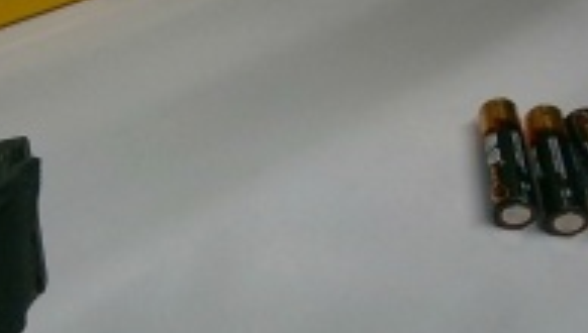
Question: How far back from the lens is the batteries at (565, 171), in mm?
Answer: 210

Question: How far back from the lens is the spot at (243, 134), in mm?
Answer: 233

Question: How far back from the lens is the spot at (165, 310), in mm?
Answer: 185

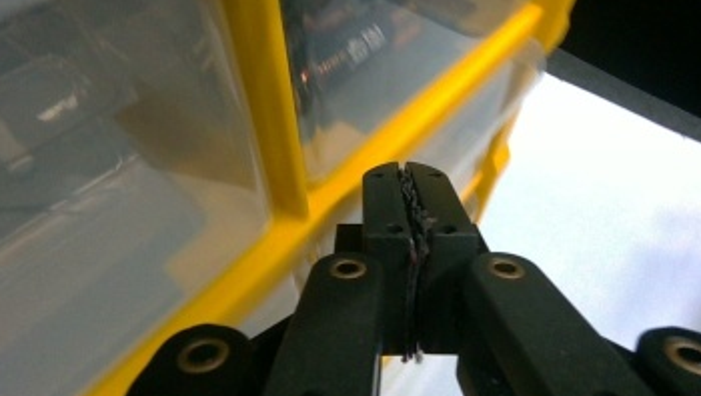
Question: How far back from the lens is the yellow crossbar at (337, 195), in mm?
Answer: 89

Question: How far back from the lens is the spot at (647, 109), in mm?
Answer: 1172

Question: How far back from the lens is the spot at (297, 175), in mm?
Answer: 90

